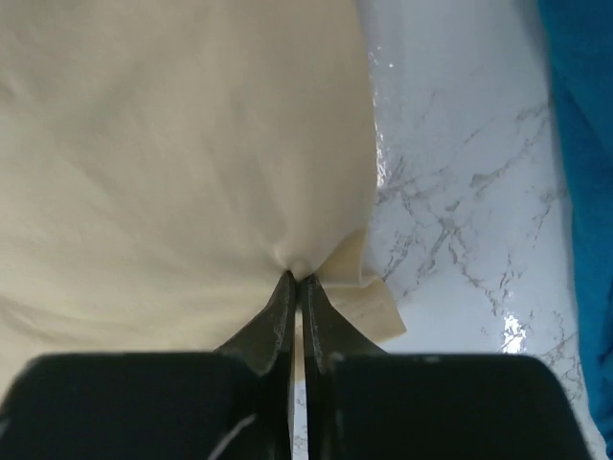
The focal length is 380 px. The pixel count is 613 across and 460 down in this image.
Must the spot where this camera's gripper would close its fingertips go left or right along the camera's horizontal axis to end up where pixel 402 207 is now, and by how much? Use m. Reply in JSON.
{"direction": "right", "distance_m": 0.037}

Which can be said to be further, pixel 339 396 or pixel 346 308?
pixel 346 308

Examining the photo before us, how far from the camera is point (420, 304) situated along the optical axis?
6.20 inches

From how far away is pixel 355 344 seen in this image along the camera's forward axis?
0.265 ft

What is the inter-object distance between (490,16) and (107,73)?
0.115m

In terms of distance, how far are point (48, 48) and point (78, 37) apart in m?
0.010

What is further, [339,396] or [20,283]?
[20,283]

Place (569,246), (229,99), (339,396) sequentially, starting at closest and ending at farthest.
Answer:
(339,396), (229,99), (569,246)

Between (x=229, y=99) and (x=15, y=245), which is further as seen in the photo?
(x=15, y=245)

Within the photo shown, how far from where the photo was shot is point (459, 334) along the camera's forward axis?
0.166 metres

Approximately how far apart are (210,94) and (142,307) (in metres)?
0.097

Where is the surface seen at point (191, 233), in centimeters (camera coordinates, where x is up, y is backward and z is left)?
(-0.1, -14.4, 4.4)

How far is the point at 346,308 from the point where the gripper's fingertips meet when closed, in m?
0.025

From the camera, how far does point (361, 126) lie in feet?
0.399

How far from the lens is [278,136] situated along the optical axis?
0.125m

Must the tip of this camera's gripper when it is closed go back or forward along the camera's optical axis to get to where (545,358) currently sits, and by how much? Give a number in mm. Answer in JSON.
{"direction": "forward", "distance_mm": 24}

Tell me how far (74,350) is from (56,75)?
0.126 meters

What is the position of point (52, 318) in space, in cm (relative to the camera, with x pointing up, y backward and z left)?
(-3.9, -16.6, 11.3)

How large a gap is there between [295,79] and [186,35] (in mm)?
34

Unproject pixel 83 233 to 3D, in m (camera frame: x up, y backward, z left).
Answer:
(-0.001, -0.145, 0.086)

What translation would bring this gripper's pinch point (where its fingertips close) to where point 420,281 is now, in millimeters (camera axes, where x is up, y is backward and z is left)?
(0, -2, -49)

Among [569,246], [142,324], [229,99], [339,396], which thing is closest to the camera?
[339,396]

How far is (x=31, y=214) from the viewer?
14.0 cm

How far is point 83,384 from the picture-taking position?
0.105ft

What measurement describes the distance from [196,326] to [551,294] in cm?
15.2

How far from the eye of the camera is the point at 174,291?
15.8 cm

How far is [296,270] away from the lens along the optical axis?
0.494 feet
